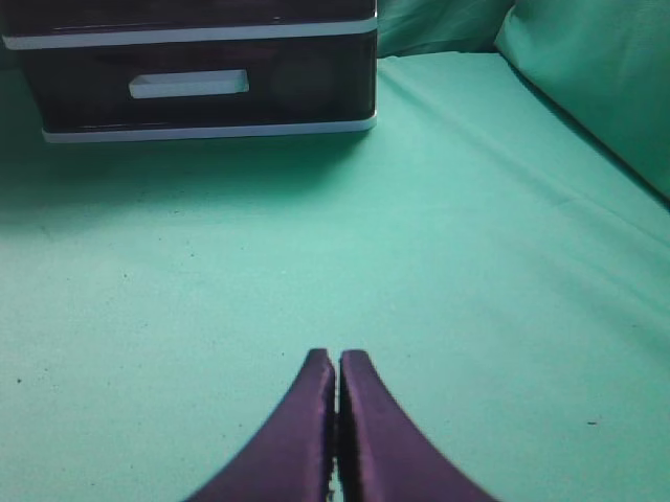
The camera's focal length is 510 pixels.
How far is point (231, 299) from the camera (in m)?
0.318
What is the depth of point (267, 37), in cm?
44.2
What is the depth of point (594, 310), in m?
0.292
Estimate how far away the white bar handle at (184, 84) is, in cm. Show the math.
Real size ≈ 10.0 cm
Edge pixels: (129, 87), (247, 81)
Size in pixels = √((247 − 129)² + (87 − 81)²) = 118 px
Depth = focal length × real size / size in pixels = 510 × 10.0 / 118 = 43.2 cm
